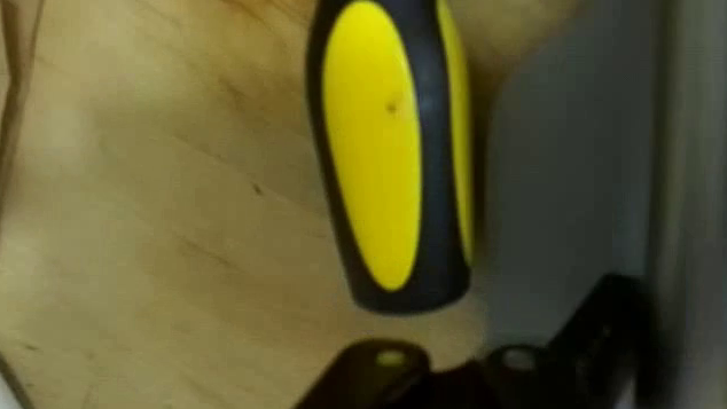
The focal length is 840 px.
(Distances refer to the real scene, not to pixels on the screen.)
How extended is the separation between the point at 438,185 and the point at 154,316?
97 mm

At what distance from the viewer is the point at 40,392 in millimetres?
240

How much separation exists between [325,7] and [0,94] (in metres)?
0.09

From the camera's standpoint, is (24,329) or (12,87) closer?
(12,87)

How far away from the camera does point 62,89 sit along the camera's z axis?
7.83 inches

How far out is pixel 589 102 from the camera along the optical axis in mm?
151

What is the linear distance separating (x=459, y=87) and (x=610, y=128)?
0.096ft

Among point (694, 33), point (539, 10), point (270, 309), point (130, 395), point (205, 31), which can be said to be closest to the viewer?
point (694, 33)

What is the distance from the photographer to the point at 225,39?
180 millimetres

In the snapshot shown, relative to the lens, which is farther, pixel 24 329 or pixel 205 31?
pixel 24 329

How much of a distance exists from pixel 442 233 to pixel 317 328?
5.9cm

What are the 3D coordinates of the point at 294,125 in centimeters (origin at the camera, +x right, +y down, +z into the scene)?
(-1.4, -1.7, 18.2)

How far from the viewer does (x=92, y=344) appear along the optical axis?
0.23 meters

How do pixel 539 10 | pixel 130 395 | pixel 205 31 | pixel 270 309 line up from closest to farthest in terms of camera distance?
1. pixel 539 10
2. pixel 205 31
3. pixel 270 309
4. pixel 130 395

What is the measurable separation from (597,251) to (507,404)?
0.194ft

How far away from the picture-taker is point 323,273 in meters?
0.19

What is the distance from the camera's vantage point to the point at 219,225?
0.20m

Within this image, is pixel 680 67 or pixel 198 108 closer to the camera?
pixel 680 67

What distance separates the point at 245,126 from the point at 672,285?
9.7cm

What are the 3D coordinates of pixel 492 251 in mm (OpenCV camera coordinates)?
(27, 10, 172)

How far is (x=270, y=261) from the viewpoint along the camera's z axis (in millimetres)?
197

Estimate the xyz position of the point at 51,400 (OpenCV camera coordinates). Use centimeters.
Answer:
(-8.2, 5.3, 24.0)

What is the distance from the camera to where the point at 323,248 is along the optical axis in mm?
190
